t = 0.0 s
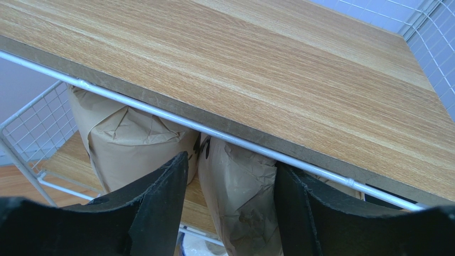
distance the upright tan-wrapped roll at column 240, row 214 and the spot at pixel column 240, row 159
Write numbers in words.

One inch

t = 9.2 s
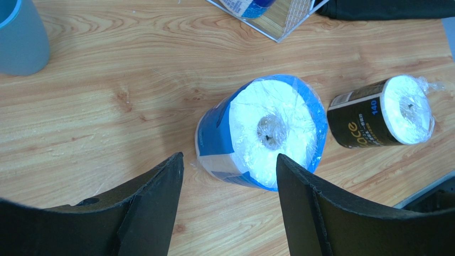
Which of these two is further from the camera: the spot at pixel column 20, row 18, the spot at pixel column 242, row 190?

The spot at pixel column 242, row 190

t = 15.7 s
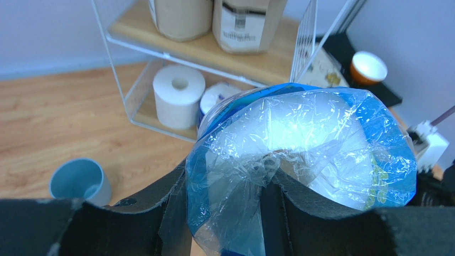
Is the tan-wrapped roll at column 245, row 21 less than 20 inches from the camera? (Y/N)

Y

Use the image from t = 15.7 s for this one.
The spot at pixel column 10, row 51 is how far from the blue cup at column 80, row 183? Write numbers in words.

Fifteen inches

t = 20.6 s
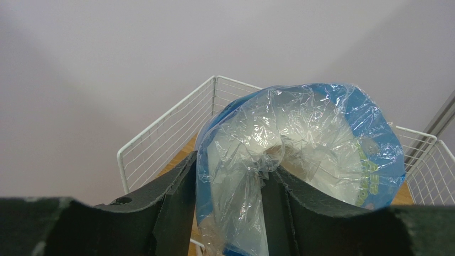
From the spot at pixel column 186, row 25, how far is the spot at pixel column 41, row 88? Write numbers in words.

Ten inches

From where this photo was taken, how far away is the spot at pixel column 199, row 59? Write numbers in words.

Sixteen inches

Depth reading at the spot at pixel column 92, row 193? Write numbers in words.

Twenty inches

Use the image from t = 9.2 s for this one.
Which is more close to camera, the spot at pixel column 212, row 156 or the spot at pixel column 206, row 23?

The spot at pixel column 212, row 156

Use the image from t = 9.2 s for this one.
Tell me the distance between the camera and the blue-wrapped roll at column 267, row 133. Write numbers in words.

Eight inches

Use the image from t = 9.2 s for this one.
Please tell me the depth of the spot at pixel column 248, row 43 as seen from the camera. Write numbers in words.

Fourteen inches

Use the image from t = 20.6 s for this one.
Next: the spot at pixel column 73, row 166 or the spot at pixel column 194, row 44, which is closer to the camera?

The spot at pixel column 194, row 44

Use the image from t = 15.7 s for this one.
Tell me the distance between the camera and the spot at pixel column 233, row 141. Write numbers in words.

Five inches

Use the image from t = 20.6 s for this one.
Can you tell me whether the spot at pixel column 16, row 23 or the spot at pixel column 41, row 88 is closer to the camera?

The spot at pixel column 16, row 23

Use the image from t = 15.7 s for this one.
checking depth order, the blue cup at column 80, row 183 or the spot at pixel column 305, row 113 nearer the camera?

The spot at pixel column 305, row 113

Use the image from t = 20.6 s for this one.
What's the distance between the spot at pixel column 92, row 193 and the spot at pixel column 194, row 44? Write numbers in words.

Fifteen inches

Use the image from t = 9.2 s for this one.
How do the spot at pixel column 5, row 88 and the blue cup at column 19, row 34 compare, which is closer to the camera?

The blue cup at column 19, row 34

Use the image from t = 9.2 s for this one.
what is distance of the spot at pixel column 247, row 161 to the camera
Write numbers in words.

Eight inches

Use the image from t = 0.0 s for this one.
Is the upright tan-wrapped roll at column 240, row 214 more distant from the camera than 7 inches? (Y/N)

N

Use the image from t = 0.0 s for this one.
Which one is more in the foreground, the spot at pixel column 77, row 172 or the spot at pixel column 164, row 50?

The spot at pixel column 164, row 50

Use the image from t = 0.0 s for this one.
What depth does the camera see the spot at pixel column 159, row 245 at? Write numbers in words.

Four inches

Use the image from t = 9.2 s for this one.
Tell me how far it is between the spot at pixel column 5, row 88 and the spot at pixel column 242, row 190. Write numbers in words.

Eleven inches

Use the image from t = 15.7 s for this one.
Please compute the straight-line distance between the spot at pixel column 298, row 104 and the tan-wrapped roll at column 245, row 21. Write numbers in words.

Nine inches

